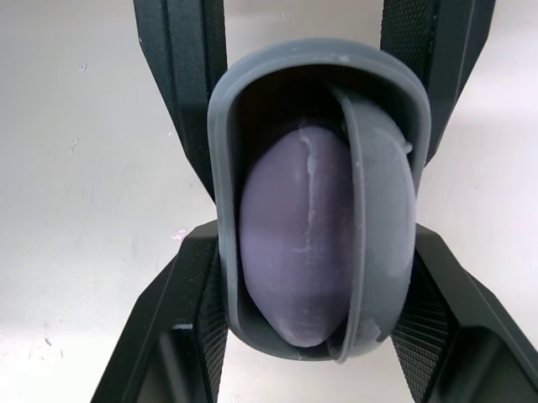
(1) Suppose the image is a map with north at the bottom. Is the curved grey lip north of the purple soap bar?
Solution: no
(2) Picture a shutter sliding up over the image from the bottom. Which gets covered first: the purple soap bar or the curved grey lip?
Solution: the purple soap bar
